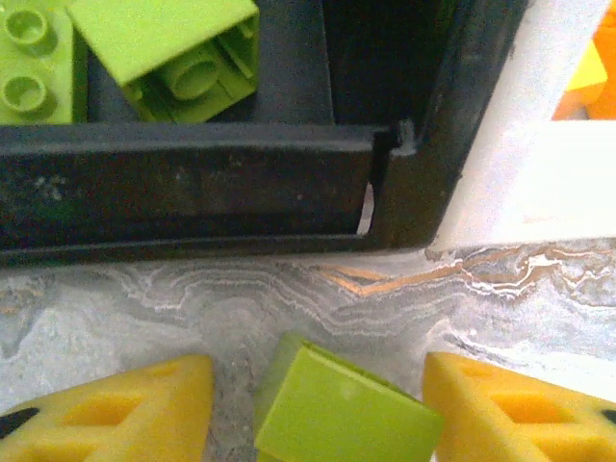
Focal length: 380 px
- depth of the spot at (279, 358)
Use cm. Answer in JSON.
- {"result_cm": 9}
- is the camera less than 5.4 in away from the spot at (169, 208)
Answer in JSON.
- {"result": true}
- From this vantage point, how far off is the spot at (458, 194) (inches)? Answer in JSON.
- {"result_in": 3}
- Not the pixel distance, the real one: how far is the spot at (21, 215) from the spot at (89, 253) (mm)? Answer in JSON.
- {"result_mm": 11}
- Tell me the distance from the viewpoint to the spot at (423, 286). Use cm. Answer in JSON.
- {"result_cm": 11}
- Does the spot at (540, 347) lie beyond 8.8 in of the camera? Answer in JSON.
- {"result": false}
